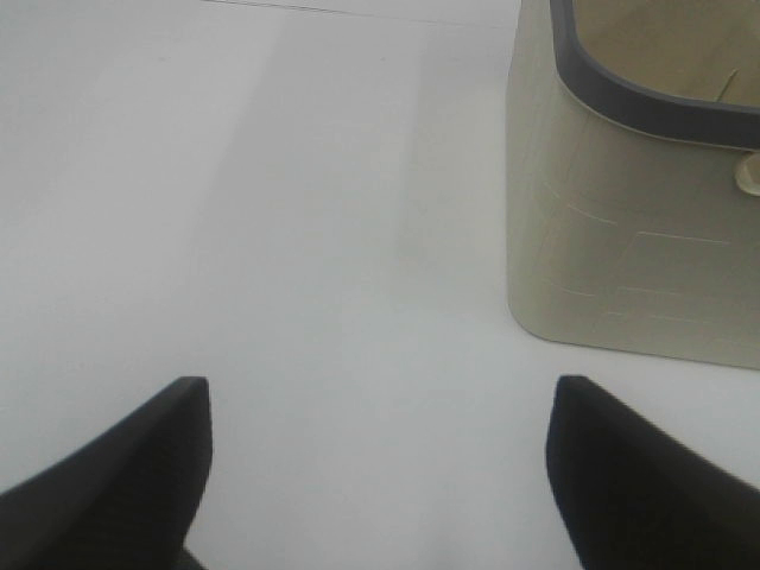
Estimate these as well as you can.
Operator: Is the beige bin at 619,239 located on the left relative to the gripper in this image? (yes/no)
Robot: no
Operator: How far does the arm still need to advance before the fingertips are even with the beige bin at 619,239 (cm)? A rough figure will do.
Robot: around 21 centimeters
